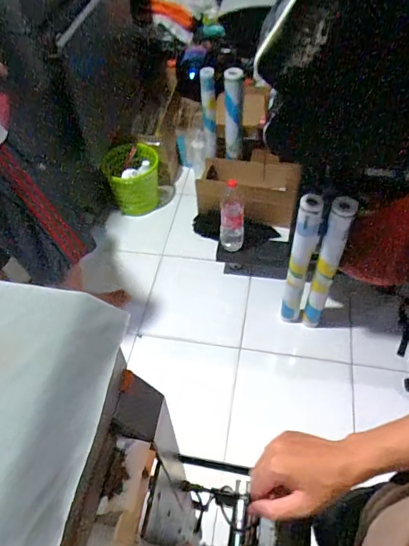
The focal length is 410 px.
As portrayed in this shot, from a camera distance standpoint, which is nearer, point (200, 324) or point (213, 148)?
point (200, 324)

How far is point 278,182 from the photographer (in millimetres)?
1798

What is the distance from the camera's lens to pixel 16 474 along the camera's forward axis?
0.255 meters

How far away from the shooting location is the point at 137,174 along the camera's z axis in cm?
168.8

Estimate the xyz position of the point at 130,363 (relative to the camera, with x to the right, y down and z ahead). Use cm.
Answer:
(-27.3, 33.4, 152.2)

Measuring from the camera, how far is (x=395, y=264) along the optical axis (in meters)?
1.196

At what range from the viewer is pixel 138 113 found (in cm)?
175.7

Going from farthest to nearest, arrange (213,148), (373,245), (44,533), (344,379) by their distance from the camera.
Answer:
(213,148) > (344,379) > (373,245) > (44,533)

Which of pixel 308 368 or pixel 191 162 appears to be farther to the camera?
pixel 191 162

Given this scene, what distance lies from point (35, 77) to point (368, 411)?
1.551 meters

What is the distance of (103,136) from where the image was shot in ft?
5.341

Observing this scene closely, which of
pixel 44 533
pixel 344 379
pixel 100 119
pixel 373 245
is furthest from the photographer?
pixel 100 119

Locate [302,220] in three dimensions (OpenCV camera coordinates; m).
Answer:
(0.272, -0.146, 1.139)

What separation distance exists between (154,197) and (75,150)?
398 millimetres

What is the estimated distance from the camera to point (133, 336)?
149.5 centimetres

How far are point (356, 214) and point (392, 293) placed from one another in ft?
1.725

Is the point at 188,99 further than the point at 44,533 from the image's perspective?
Yes

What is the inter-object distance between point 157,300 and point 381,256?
2.830 ft

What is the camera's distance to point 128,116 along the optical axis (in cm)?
171.4

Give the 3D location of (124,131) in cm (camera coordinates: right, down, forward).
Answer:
(-33.3, -58.8, 170.7)

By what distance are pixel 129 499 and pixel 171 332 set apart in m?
1.186

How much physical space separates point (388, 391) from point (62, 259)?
1.147m

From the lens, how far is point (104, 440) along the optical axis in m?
0.378
